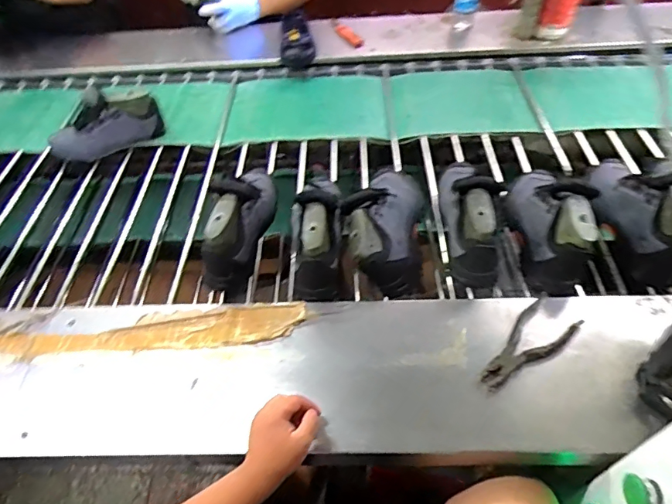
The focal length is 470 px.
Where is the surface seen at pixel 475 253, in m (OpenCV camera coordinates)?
(0.242, 0.003, 0.815)

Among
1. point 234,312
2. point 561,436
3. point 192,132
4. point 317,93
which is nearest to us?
point 561,436

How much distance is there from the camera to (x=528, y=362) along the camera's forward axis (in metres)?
0.69

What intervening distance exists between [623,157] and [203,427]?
1.05 m

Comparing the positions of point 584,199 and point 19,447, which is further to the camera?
point 584,199

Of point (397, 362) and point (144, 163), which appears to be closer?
point (397, 362)

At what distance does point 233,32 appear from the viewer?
1547 millimetres

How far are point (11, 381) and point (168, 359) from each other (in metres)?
0.24

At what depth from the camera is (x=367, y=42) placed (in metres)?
1.42

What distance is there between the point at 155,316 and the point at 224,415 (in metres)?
0.23

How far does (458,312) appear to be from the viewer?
0.75 metres

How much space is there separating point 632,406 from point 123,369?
74.3cm

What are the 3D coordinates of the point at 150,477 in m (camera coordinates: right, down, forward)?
(-0.537, 0.651, 1.327)

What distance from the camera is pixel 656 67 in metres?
1.37

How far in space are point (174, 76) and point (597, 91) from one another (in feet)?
3.96

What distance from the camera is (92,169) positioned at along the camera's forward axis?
3.726ft

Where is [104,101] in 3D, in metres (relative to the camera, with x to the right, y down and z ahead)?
(-0.545, -0.353, 1.075)

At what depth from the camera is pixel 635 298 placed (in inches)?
30.51

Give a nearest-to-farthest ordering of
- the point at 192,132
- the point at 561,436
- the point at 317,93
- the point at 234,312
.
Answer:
the point at 561,436, the point at 234,312, the point at 192,132, the point at 317,93

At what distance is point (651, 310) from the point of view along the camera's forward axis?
750 mm

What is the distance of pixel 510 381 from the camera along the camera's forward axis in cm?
67.1

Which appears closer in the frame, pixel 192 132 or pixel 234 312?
pixel 234 312

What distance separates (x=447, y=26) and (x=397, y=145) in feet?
2.05
